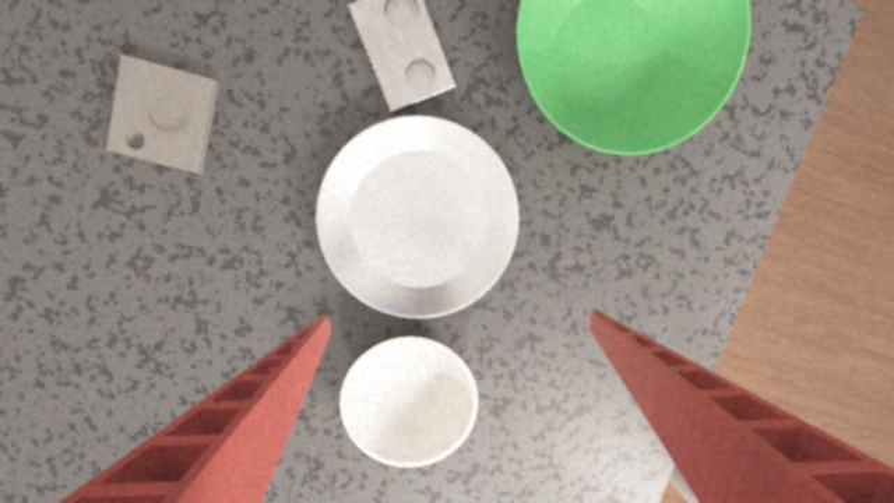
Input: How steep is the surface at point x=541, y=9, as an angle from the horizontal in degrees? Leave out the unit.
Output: 46
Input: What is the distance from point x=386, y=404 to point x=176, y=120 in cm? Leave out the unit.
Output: 33.3
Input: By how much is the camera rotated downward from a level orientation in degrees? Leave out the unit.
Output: 83
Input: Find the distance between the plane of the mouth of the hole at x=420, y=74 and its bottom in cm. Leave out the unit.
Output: 1.0
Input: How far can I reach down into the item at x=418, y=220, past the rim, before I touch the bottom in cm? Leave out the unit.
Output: 1.6
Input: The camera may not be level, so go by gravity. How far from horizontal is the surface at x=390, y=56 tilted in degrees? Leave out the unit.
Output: 0
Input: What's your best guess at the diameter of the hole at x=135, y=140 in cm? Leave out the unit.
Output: 1.6
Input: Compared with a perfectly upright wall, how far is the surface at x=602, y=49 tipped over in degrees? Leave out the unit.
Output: 90
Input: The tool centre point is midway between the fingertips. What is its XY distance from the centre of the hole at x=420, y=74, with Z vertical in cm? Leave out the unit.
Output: 16.5
